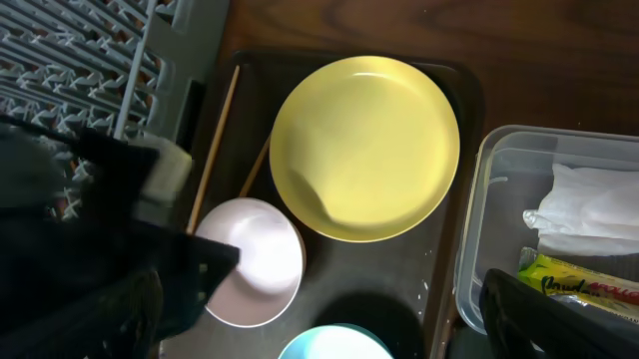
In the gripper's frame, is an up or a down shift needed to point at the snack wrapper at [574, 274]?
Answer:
down
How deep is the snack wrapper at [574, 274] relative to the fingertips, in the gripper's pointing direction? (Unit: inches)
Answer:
5.1
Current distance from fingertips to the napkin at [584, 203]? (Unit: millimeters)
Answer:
258
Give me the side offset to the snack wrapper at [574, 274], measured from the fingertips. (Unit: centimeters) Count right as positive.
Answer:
+20.5
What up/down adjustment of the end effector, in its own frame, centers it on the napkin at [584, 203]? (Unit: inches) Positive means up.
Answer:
-2.0
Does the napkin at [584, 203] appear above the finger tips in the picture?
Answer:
yes
